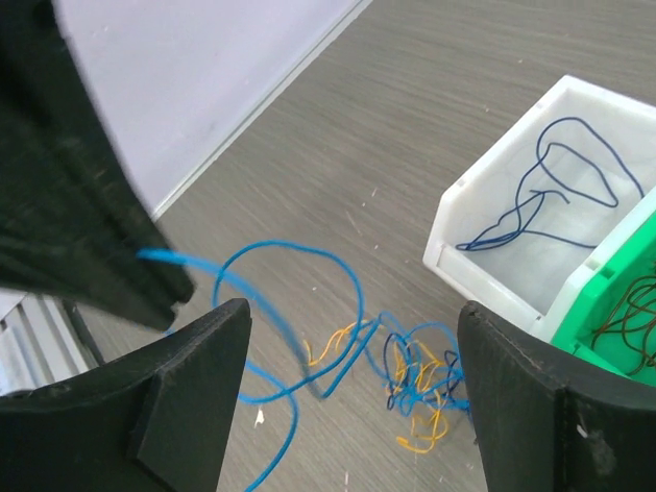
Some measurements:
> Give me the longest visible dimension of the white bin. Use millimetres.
About 185 millimeters.
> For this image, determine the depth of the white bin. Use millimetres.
About 368 millimeters.
